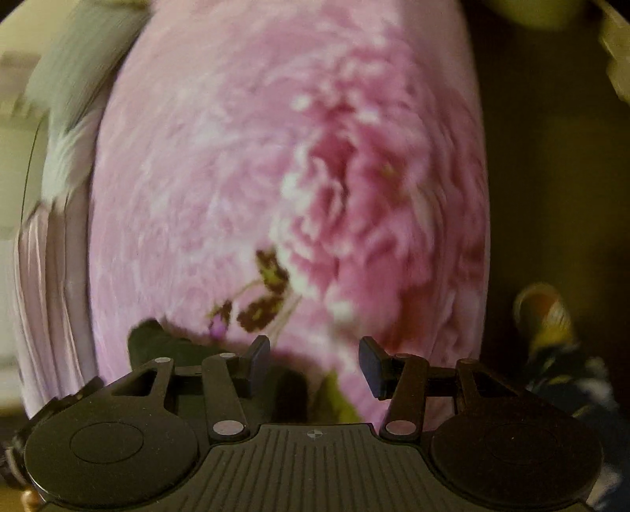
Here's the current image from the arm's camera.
| pixel (x=326, y=221) distance from lens | 22cm |
| distance between pixel (x=254, y=435) and pixel (x=182, y=167) | 36cm |
| pixel (x=122, y=201) or pixel (x=259, y=98) nearer camera | pixel (x=259, y=98) |
| proximity winner pixel (x=143, y=307) vs pixel (x=182, y=167) | pixel (x=182, y=167) |
| greater camera distance (pixel (x=119, y=186), pixel (x=254, y=435)) | pixel (x=119, y=186) |
| d(pixel (x=119, y=186), pixel (x=326, y=221)) | 51cm |
